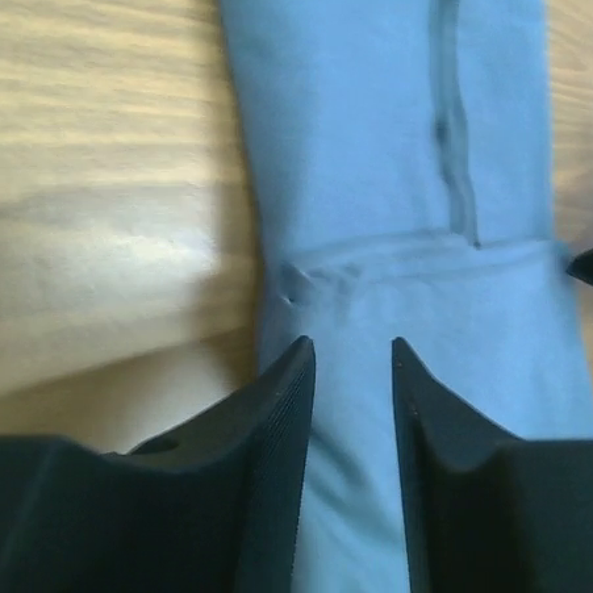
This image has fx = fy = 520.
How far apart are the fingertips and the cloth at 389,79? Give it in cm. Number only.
13.6
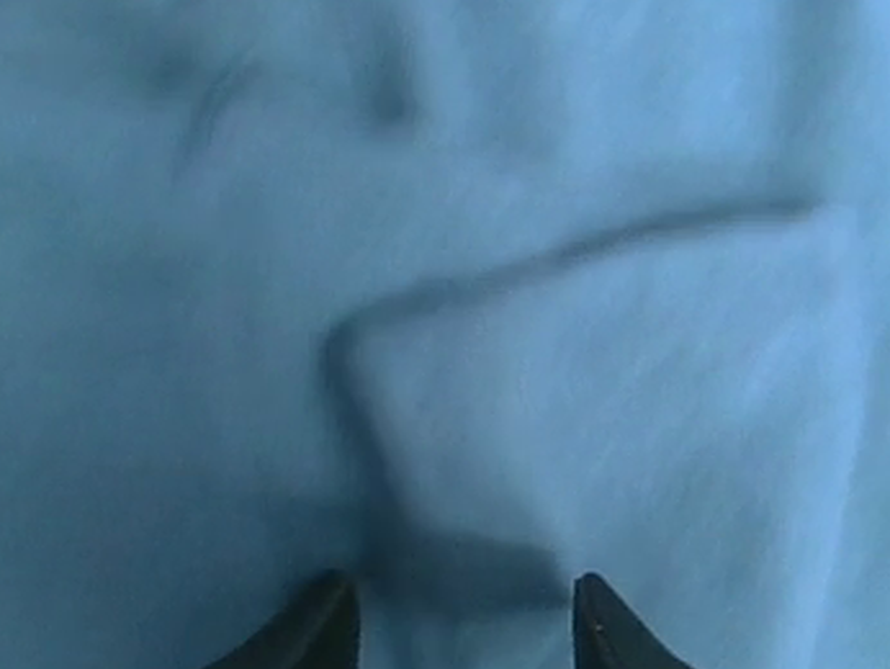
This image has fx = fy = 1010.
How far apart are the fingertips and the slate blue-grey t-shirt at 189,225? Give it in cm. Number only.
6.3
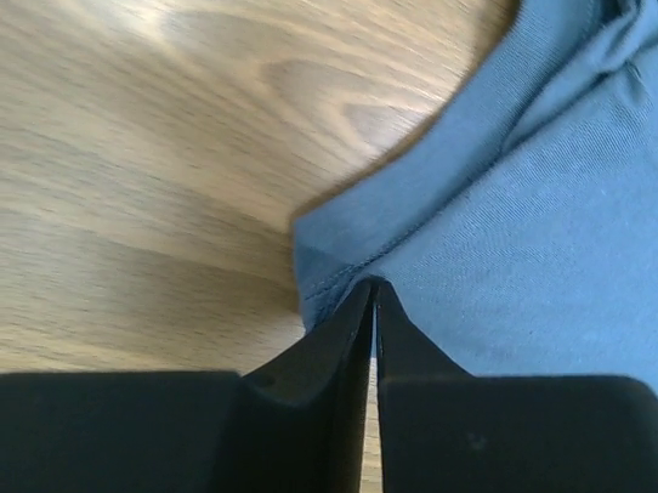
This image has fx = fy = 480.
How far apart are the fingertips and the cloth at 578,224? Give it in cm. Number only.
7.8
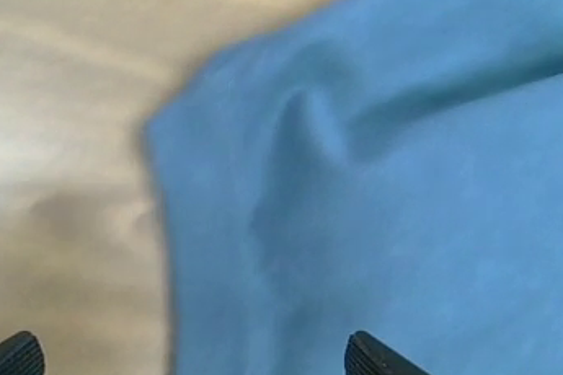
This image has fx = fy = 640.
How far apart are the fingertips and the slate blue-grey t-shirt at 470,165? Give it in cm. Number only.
17.5
